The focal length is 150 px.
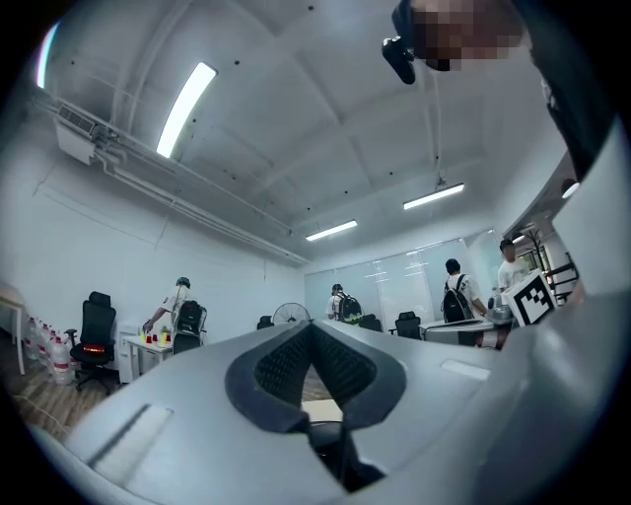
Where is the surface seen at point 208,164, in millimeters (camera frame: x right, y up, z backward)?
(-2058, 1701, -2333)

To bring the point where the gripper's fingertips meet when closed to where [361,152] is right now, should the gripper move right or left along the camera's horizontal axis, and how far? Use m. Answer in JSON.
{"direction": "right", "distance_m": 0.936}

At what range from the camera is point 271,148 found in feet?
7.635

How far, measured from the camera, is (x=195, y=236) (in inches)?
100.82

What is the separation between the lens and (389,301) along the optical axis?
3.291 m

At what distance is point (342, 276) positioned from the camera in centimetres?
417.1

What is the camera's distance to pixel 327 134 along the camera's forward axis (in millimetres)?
2141

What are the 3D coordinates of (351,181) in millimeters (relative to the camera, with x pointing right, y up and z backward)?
(894, 1572, -3182)

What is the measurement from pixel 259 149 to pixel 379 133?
2.173 m

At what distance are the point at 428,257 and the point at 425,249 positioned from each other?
237 millimetres

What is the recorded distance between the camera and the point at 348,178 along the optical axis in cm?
308.6

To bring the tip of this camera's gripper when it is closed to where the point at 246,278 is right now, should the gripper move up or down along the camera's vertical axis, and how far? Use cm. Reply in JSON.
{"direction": "down", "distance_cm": 63.0}

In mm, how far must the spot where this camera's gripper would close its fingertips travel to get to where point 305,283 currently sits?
4789

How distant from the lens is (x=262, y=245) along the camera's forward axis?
3.449 meters

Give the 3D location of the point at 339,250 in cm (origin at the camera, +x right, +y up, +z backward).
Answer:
(82.4, 0.2, -448.0)

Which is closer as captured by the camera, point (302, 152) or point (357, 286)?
point (302, 152)

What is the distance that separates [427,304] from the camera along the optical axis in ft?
9.164

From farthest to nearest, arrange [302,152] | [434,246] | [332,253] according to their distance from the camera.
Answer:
[332,253] > [434,246] > [302,152]

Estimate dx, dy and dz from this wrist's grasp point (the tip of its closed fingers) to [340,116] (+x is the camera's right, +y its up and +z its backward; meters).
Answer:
(0.446, 2.218, -1.794)

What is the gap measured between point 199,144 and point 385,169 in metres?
3.721

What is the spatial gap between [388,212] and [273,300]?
4050 mm

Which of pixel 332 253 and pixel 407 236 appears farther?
pixel 332 253

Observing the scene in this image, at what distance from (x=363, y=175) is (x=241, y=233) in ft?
9.383

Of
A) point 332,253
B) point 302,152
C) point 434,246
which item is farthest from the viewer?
point 332,253

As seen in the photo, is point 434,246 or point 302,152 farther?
point 434,246

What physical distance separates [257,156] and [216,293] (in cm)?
281.2

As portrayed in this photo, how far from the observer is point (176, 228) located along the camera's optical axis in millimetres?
2252
